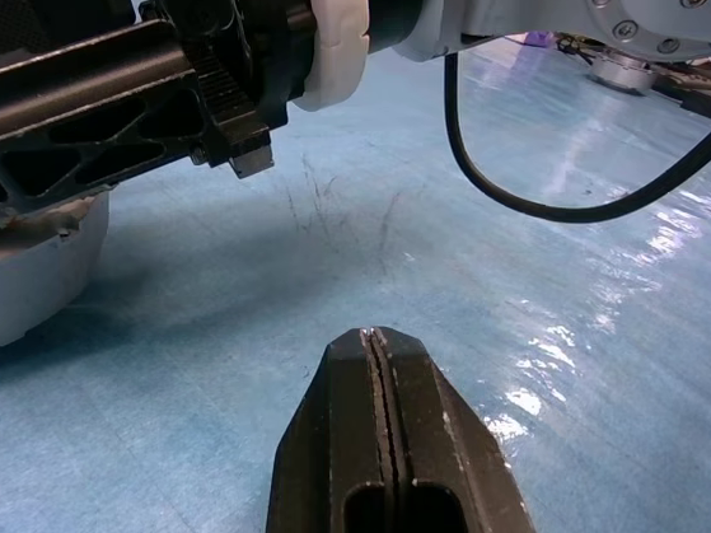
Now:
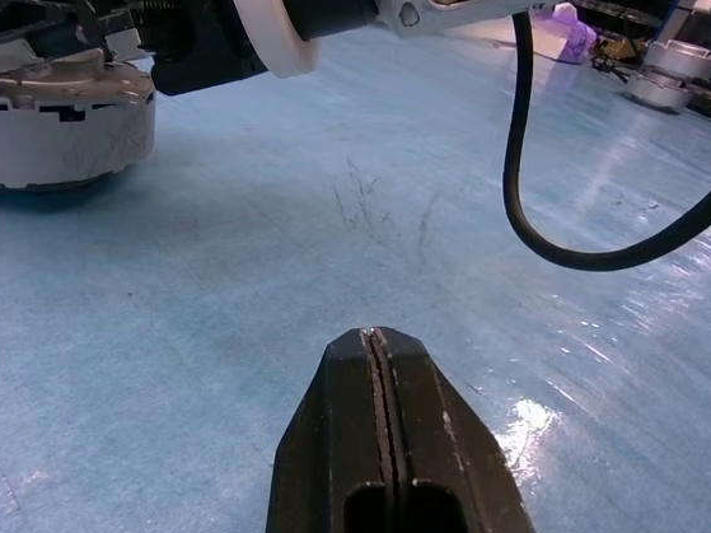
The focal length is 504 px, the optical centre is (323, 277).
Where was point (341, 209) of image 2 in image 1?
[293, 215]
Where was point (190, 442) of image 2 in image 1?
[103, 518]
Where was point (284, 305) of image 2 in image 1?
[224, 334]
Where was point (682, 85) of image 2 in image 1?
[646, 67]
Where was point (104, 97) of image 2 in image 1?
moved
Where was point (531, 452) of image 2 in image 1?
hidden
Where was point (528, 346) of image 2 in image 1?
[498, 363]
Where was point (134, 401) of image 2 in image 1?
[37, 471]
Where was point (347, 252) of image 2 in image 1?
[299, 265]
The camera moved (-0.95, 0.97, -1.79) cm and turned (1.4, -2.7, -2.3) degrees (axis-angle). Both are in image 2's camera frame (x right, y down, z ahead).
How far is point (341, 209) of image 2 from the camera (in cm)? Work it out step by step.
In image 1: (293, 215)
Lens distortion: small
Corrected for the turn = (293, 215) rotated by (-1.4, 2.7, 2.3) degrees = (319, 227)
Shift in x = 319 - 341 = -22 px
Pixels from centre = 319 - 323 = -4 px
Depth = (focal length * move right - pixels from centre * move ahead) / shift = (504 * (-0.95) - (-4) * (-1.79)) / (-22) = (-478.8 - 7.16) / (-22) = -485.96 / (-22) = 22.1 cm
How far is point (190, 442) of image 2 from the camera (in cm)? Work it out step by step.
In image 1: (103, 518)
Lens distortion: small
Corrected for the turn = (103, 518) rotated by (-1.4, 2.7, 2.3) degrees = (119, 520)
Shift in y = 520 - 442 = 78 px
Pixels from centre = 520 - 277 = 243 px
Depth = (focal length * move down - pixels from centre * move ahead) / shift = (504 * 0.97 - 243 * (-1.79)) / 78 = (488.88 - (-434.97)) / 78 = 923.85 / 78 = 11.8 cm
